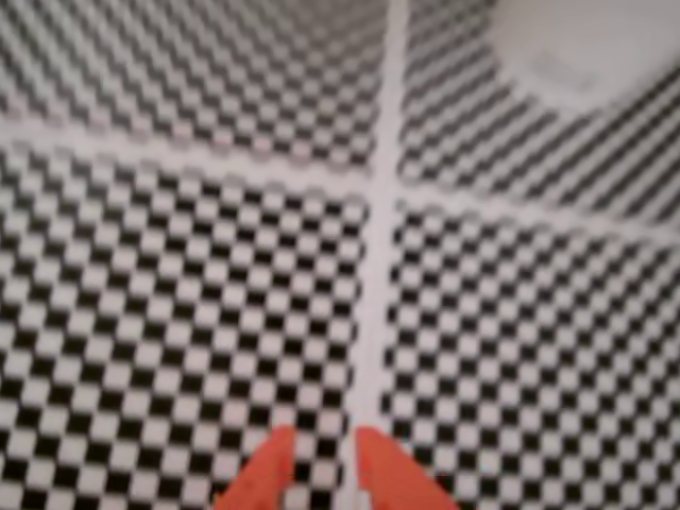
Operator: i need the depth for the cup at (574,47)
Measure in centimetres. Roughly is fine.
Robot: 12 centimetres
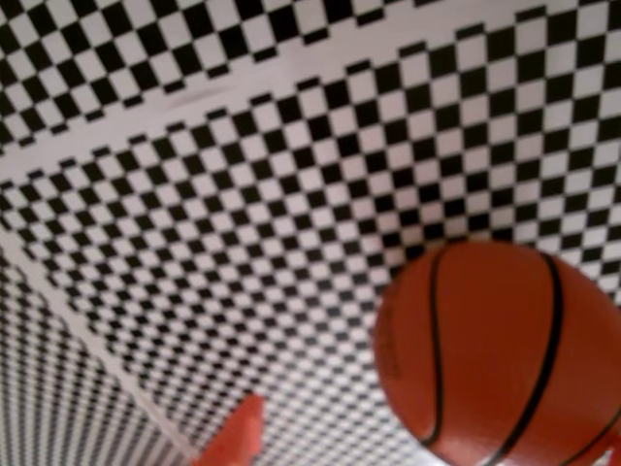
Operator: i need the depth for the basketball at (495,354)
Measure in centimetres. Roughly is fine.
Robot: 7 centimetres
